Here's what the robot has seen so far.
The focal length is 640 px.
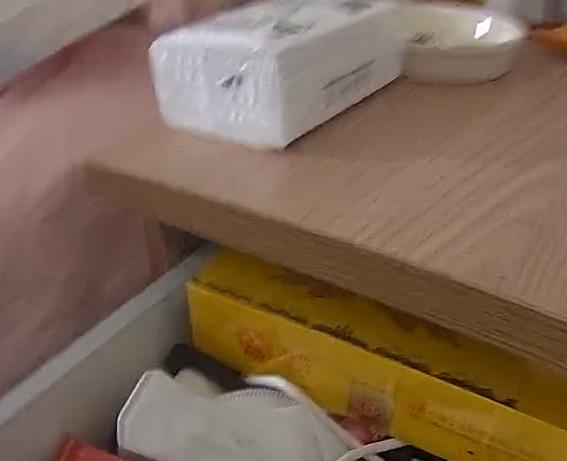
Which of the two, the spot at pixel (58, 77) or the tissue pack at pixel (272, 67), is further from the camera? The spot at pixel (58, 77)
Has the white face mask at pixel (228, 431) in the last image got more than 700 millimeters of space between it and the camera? Nope
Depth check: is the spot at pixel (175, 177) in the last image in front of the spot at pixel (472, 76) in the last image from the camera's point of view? Yep
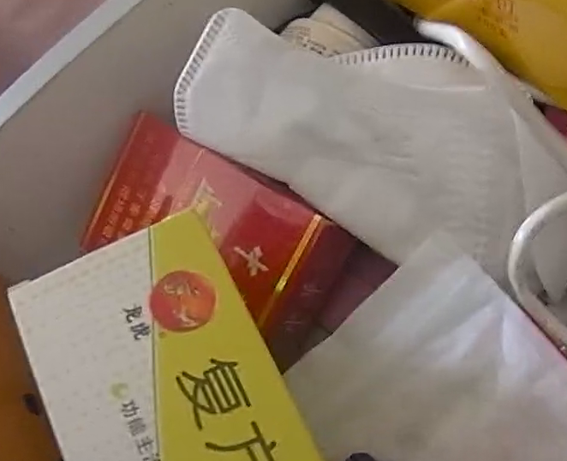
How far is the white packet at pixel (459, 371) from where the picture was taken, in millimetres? 168 millimeters
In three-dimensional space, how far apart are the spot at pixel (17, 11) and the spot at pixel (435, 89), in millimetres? 237 millimeters
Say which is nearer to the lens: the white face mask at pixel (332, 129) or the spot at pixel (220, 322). The spot at pixel (220, 322)
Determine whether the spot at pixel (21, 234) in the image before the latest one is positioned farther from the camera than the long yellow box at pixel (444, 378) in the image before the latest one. Yep
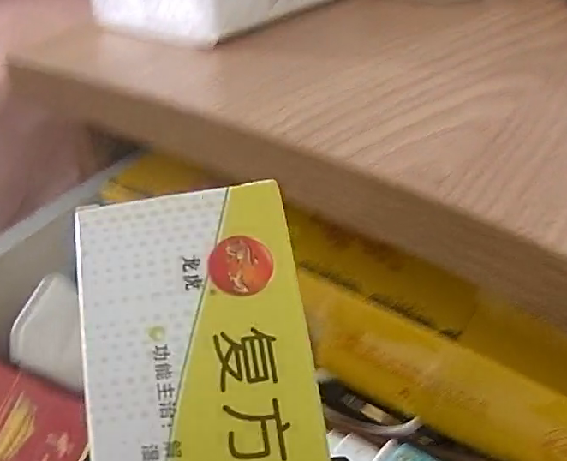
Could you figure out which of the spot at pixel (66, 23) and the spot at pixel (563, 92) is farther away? The spot at pixel (66, 23)
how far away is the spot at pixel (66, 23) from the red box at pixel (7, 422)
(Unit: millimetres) 332 millimeters
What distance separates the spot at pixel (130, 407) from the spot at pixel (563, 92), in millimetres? 247 millimeters
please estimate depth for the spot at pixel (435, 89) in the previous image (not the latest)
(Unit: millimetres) 175 millimeters
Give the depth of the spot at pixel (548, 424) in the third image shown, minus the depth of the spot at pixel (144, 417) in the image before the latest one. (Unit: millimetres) 108 millimeters
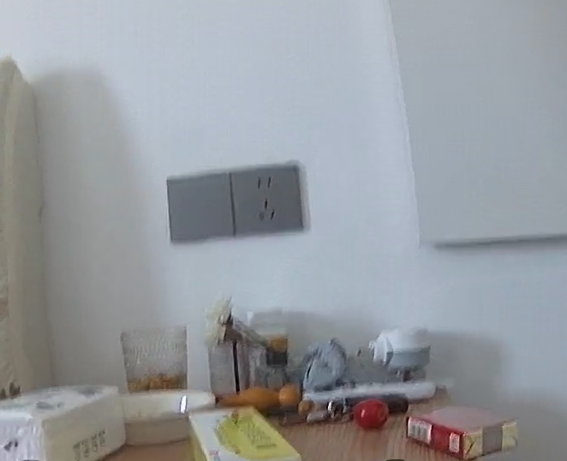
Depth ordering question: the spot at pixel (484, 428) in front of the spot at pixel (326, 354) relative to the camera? Yep
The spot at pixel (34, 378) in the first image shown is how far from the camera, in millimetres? 312 millimeters
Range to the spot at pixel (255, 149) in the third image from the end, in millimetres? 190 millimeters
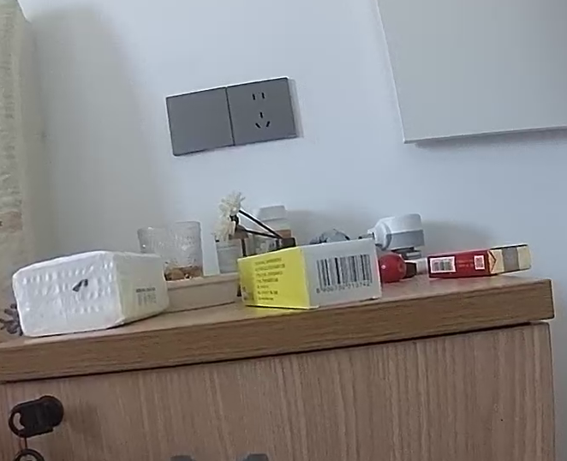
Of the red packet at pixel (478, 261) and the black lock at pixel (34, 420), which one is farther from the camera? The red packet
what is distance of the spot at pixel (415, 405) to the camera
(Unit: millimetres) 404 millimeters
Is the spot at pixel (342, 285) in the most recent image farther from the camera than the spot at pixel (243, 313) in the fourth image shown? Nope
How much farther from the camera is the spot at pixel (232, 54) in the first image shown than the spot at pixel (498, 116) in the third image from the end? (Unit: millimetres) 68 millimeters
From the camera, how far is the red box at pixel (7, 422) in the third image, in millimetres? 257 millimeters
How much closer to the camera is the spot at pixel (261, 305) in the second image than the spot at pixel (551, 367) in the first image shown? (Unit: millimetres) 31 millimeters
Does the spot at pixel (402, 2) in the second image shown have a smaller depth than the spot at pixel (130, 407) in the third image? Nope
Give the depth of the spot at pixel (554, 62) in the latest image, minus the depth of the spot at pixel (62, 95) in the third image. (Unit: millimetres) 545 millimeters
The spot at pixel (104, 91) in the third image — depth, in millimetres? 270 millimeters
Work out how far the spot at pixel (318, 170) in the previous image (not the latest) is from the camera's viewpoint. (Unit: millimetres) 812 millimeters
